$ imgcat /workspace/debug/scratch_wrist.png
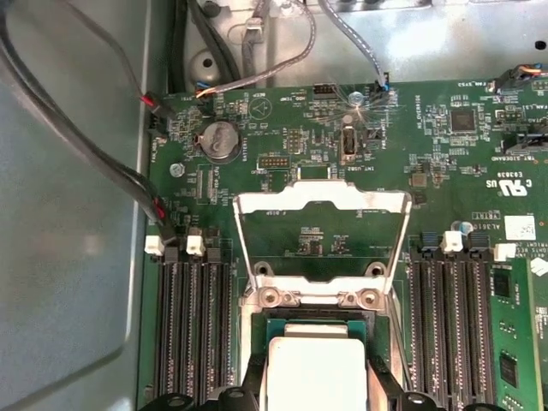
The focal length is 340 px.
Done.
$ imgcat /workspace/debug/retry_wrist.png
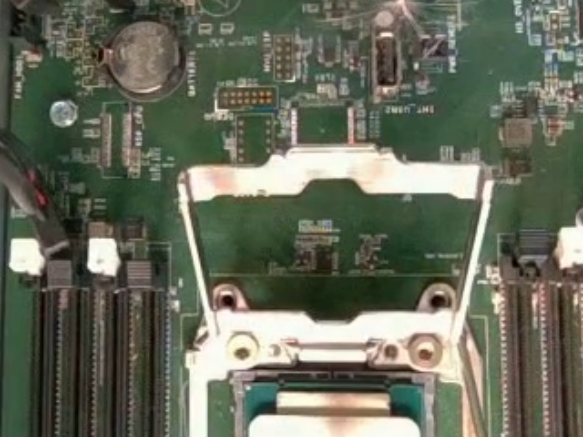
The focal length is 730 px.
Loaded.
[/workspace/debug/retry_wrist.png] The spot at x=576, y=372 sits 18.7 cm from the camera.
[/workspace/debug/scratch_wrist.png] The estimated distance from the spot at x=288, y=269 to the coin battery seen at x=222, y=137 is 7.5 cm.
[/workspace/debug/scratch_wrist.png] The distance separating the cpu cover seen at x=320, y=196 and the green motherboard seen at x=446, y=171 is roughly 8.6 cm.
